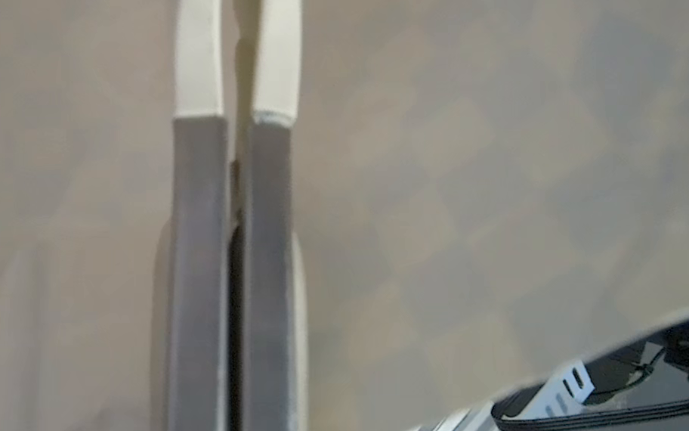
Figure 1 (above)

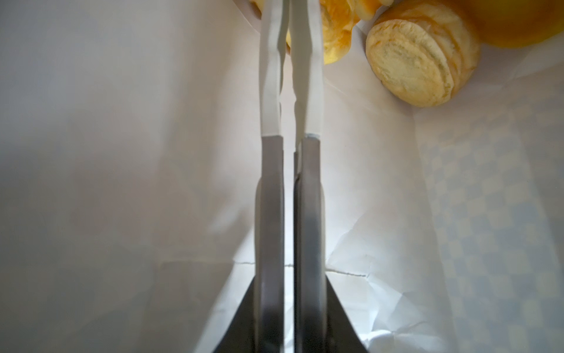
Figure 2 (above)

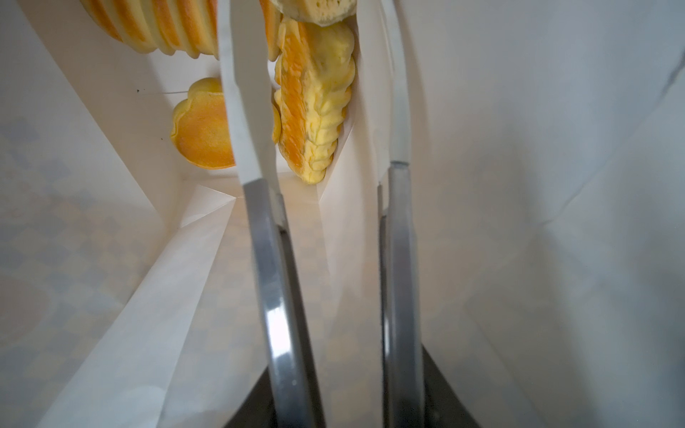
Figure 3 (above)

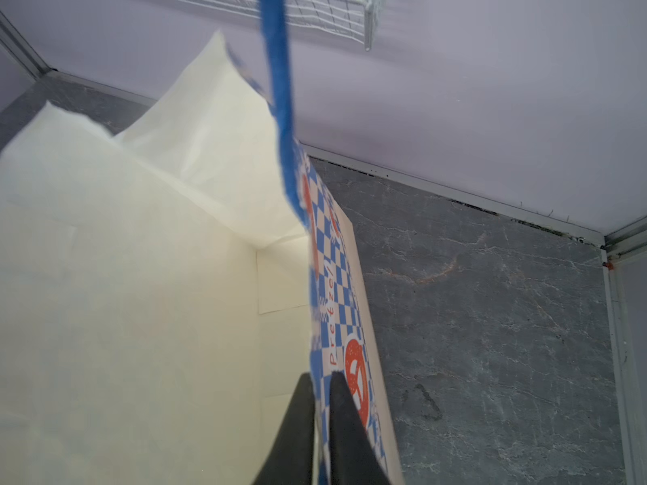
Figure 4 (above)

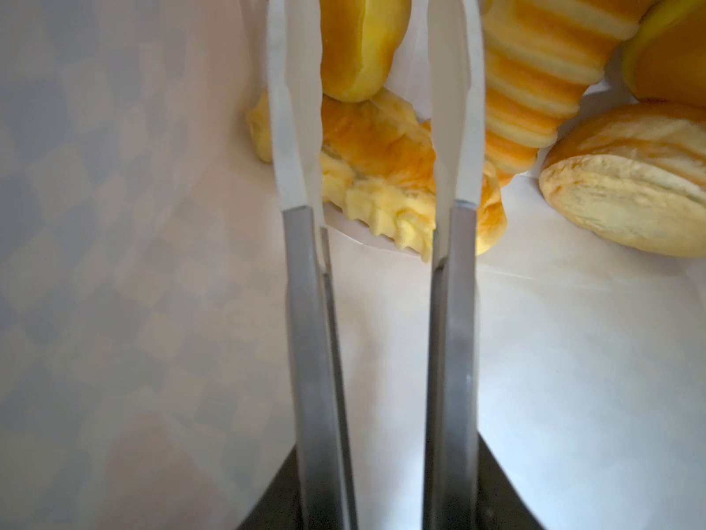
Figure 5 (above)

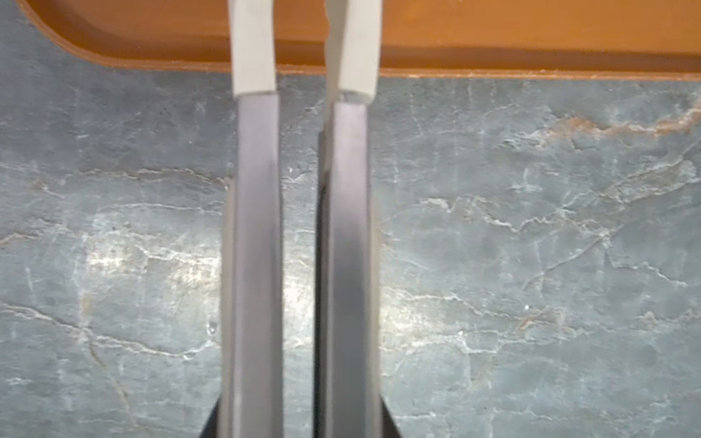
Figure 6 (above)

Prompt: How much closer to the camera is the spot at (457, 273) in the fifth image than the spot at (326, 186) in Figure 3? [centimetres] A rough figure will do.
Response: 17 cm

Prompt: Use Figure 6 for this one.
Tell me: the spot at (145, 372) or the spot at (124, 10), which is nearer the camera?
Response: The spot at (124, 10)

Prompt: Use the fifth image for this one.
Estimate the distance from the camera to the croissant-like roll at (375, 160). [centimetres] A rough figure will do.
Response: About 16 cm

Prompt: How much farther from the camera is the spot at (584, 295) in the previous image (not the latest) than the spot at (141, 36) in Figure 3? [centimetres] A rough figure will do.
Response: 3 cm

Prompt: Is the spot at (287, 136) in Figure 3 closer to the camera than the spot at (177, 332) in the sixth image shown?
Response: No

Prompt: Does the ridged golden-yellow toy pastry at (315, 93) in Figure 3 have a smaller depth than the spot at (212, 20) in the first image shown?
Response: No

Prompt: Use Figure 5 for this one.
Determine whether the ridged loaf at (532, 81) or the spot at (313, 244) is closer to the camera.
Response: The spot at (313, 244)

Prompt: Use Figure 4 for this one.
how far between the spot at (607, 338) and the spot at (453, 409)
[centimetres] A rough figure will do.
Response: About 24 cm

